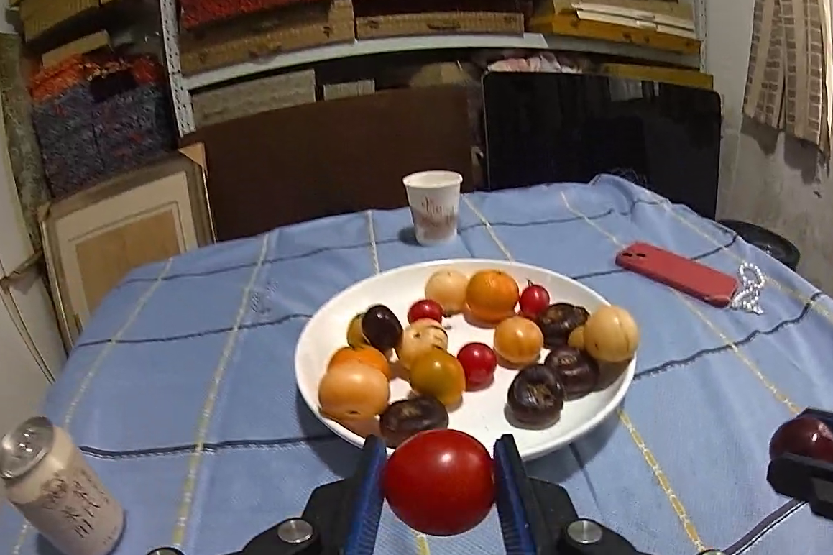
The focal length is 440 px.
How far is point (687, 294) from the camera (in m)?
0.428
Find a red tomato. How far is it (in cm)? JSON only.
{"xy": [439, 492], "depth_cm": 10.5}
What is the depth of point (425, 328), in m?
0.326
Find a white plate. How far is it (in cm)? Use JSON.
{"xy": [492, 420], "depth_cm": 29.3}
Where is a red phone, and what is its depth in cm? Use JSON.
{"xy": [675, 282], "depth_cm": 43.6}
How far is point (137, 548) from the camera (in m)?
0.217
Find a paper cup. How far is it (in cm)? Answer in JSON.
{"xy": [434, 206], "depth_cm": 51.4}
